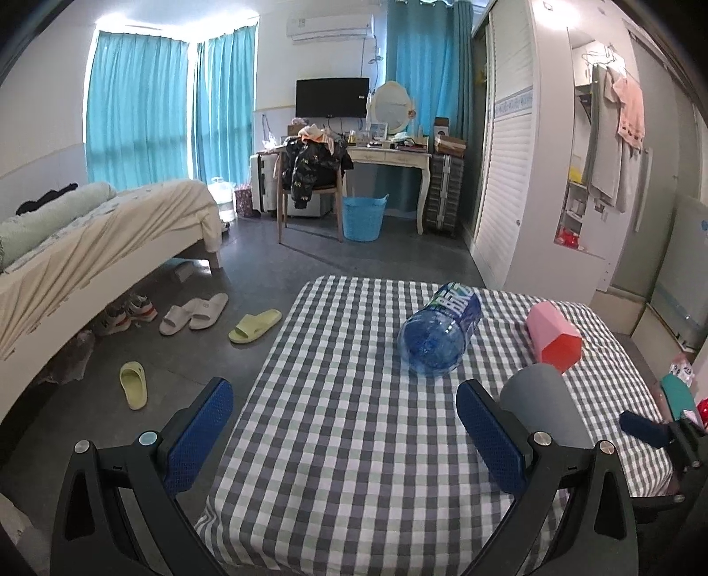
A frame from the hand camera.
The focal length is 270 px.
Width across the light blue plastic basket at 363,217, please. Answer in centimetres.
Looks like 30.2 cm.
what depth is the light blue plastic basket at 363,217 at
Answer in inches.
Estimated at 75.6 in.
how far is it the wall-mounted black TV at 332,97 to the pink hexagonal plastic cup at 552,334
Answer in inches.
I'd say 108.5 in.
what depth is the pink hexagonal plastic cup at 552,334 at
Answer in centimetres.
Approximately 25.6 cm.
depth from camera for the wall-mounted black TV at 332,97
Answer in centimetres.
Depth: 208.4 cm.
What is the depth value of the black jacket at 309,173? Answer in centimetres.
Somewhere near 153.1 cm.
